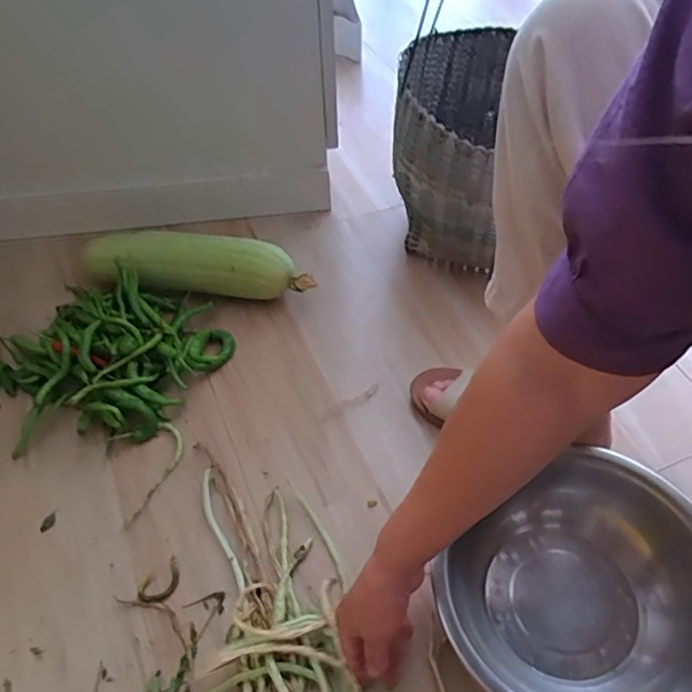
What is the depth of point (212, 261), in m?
0.78
